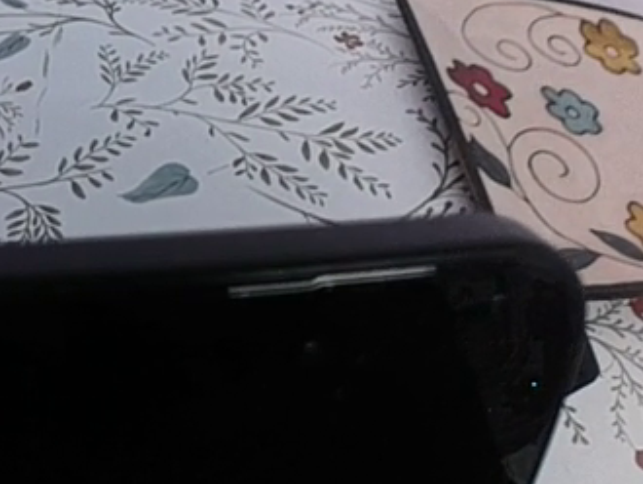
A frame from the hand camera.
Let me know the depth of pixel 30,6. I need it in inches. Return JSON. Answer: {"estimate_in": 12.4}
How far is pixel 347,190 from pixel 201,184? I need it in inches. Return JSON. Answer: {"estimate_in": 2.5}
Using depth, how far is pixel 581,157 from pixel 30,6? I need it in inches. Return JSON. Answer: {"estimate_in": 11.8}
Pixel 24,51 — depth? I need it in inches. Return JSON. Answer: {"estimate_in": 11.6}
Please tell me the depth of pixel 201,184 as seen from the camera. I need it in inches. Return JSON. Answer: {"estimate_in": 10.6}
